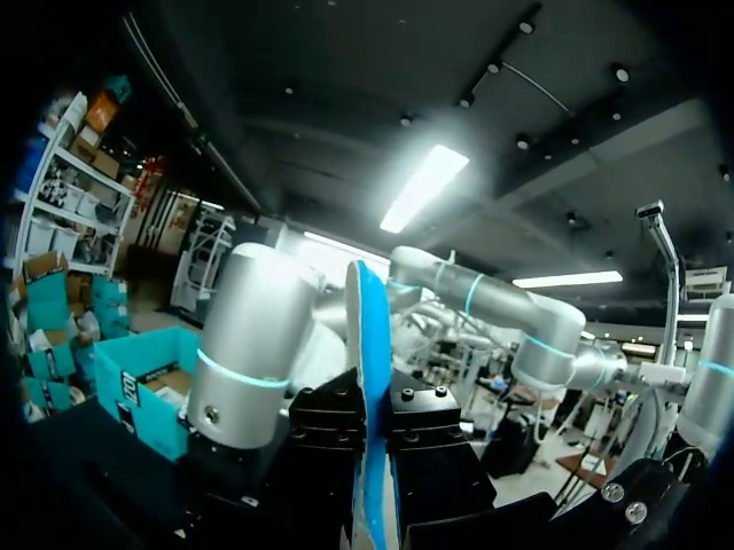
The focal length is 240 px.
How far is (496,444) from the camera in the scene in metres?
1.531

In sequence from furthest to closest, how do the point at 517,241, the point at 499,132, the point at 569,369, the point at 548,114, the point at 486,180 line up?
the point at 517,241, the point at 486,180, the point at 499,132, the point at 548,114, the point at 569,369

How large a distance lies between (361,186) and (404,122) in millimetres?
1356

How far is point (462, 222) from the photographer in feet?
10.361

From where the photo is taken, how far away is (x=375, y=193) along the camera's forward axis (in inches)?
126.51

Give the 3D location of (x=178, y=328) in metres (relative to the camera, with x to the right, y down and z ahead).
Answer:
(-0.675, 0.161, 0.623)

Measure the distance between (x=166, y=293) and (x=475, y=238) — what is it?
5323 mm

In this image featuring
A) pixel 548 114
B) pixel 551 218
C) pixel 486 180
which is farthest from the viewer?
pixel 551 218

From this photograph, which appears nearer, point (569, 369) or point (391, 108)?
point (569, 369)

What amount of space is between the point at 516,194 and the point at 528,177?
267 mm

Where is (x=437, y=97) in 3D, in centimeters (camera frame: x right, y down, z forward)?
(51.5, -149.5, 150.4)

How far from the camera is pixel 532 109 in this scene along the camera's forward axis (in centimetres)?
119.3

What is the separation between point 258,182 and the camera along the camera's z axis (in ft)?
10.356

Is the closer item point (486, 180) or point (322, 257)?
point (486, 180)

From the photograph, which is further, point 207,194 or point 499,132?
point 207,194

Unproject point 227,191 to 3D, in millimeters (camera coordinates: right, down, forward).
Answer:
(-2792, -1713, 3783)

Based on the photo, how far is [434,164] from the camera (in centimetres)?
174.9

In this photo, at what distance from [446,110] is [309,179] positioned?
235.1 centimetres

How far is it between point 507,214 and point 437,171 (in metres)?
1.277

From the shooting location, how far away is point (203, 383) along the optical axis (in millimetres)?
149

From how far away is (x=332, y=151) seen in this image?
257.1 cm

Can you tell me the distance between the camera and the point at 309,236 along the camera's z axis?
4581 millimetres

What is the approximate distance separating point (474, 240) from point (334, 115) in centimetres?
272.1
